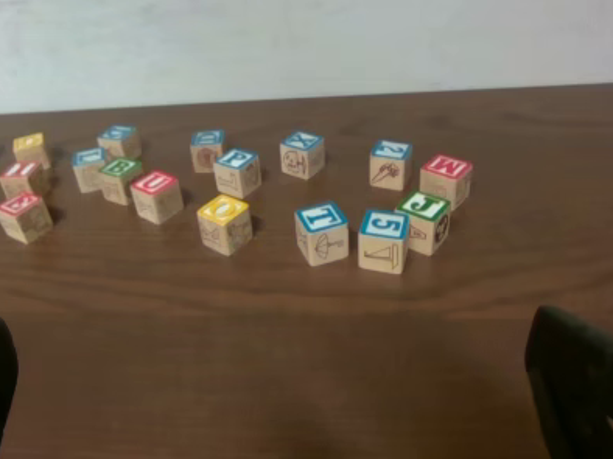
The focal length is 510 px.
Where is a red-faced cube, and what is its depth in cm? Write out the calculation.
Position in the image: (447, 171)
Opposite edges: (420, 175), (468, 188)
Apparent span = √((468 − 420)² + (188 − 175)²) = 50 px
Physical span ≈ 3.9 cm
Distance from the camera = focal length × physical span ÷ apparent span = 510 × 3.9 ÷ 50 = 39.8 cm
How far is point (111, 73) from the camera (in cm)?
63.6
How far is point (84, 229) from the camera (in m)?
0.427
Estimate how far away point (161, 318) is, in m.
0.331
